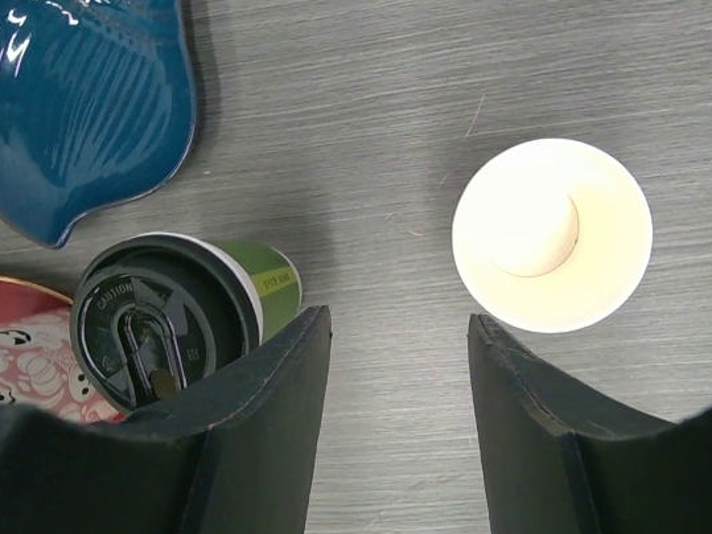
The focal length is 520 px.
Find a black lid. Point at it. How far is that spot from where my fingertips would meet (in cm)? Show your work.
Where the fingertips would meet: pixel (396, 325), depth ≈ 14.9 cm
Black lid: pixel (156, 321), depth ≈ 22.0 cm
Forward = object depth - fingertip depth = 22.0 - 14.9 = 7.1 cm
Right of the fingertips ≈ -10.4 cm
Down from the fingertips ≈ 0.7 cm
Total distance = sqrt(forward^2 + right^2 + down^2) = sqrt(7.1^2 + (-10.4)^2 + 0.7^2) = 12.6 cm
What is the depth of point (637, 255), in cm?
23.2
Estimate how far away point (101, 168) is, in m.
0.327
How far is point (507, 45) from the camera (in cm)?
31.2
